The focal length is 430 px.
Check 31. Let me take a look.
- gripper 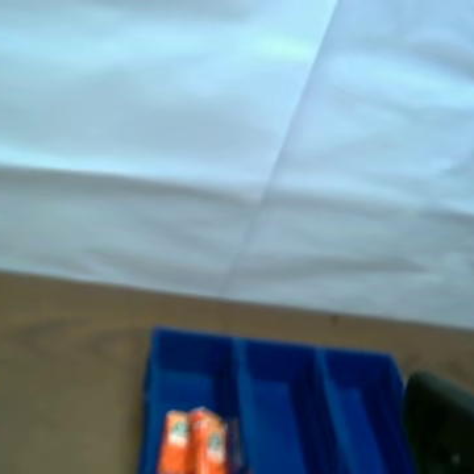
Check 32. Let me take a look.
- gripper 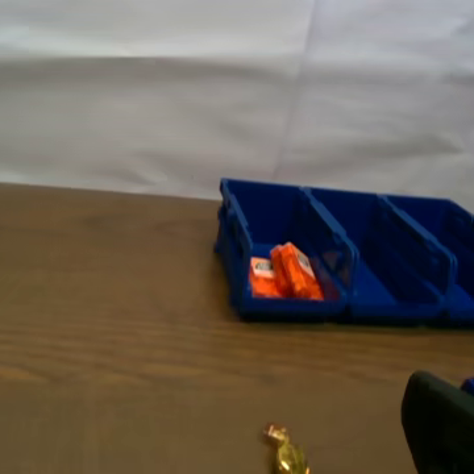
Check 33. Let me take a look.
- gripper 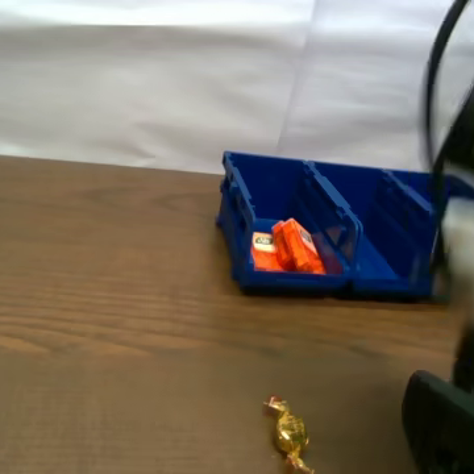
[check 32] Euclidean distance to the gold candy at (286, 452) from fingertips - 21 centimetres
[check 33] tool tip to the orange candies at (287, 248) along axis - 29 centimetres
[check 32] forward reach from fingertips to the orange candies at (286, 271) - 29 centimetres
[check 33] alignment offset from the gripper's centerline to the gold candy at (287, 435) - right by 6 centimetres, then down by 16 centimetres
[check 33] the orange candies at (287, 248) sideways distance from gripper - right by 8 centimetres
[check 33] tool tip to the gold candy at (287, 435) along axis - 12 centimetres
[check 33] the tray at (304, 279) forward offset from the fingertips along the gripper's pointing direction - 26 centimetres
